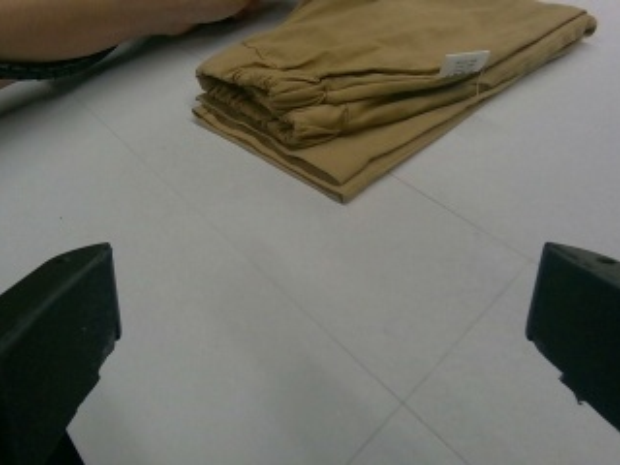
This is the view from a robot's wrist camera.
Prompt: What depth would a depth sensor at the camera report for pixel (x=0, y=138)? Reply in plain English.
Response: Roughly 0.29 m from the viewpoint.

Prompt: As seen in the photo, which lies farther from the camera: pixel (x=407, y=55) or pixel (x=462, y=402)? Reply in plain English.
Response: I'd go with pixel (x=407, y=55).

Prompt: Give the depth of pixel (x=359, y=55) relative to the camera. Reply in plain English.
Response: I'd say 0.29 m.

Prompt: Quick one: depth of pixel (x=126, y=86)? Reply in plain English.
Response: Roughly 0.31 m.

